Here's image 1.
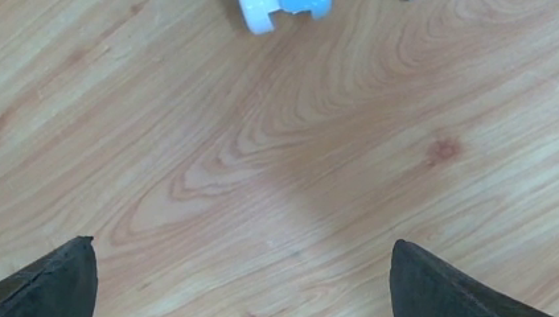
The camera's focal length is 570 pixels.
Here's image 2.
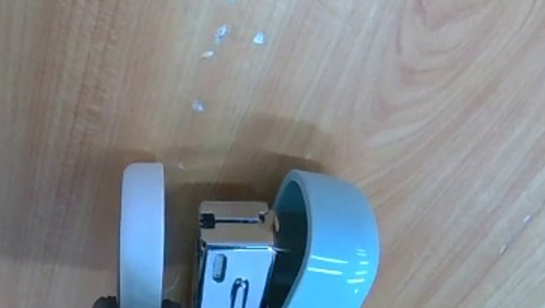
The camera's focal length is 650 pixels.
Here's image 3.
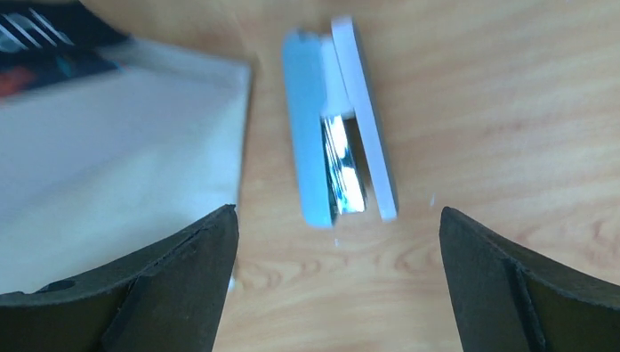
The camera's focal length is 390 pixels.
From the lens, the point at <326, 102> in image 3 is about 190 mm away.
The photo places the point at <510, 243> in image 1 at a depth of 283 mm.
